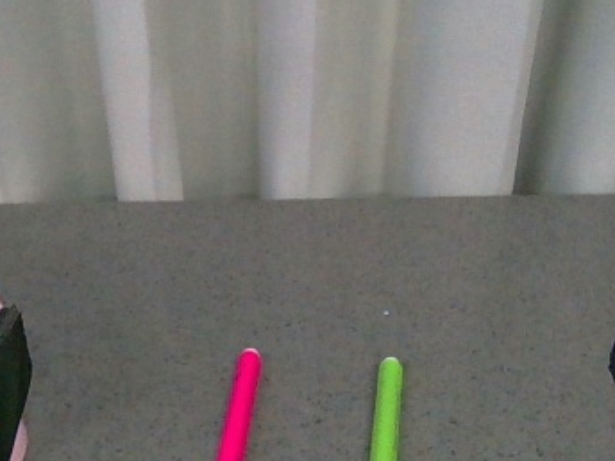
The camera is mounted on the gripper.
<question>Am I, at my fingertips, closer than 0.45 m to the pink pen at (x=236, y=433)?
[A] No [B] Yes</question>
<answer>[B] Yes</answer>
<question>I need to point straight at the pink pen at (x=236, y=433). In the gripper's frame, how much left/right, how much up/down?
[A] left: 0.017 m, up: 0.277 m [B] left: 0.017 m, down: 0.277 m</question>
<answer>[B] left: 0.017 m, down: 0.277 m</answer>
